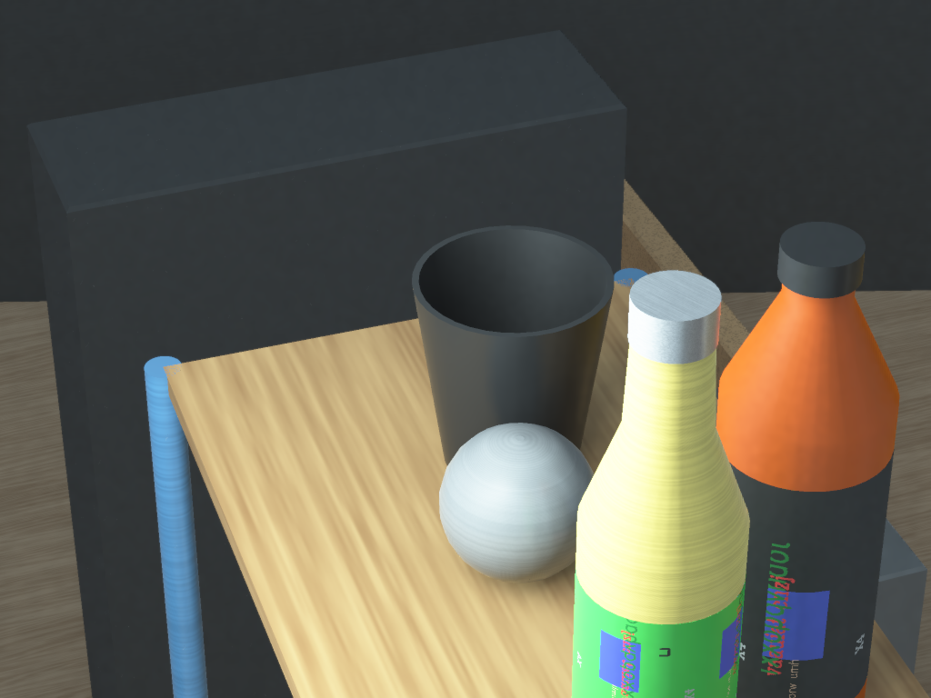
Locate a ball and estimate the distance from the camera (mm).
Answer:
(515,502), 1036 mm

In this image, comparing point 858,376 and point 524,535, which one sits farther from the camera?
point 524,535

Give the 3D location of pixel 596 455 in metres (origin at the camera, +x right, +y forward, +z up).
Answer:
(0.059, 1.151, -0.048)

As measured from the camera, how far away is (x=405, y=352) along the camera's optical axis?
1218mm

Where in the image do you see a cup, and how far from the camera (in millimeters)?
[511, 300], 1148 millimeters

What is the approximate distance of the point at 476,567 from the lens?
41.71 inches

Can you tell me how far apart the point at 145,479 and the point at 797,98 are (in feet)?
4.597

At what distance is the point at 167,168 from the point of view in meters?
2.565

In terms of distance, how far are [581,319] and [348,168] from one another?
153.5 cm

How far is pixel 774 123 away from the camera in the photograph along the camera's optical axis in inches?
147.85

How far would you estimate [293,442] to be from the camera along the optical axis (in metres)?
1.160

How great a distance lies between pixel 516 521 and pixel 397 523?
90mm

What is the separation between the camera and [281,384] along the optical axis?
1196 millimetres

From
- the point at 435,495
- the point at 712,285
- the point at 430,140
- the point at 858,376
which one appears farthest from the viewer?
the point at 430,140

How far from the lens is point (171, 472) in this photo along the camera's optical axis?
123.3cm

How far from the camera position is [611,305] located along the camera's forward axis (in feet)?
4.100

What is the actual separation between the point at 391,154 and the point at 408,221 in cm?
8.5

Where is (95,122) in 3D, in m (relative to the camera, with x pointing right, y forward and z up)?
(-0.381, 2.641, 0.233)

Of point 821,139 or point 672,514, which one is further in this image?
point 821,139
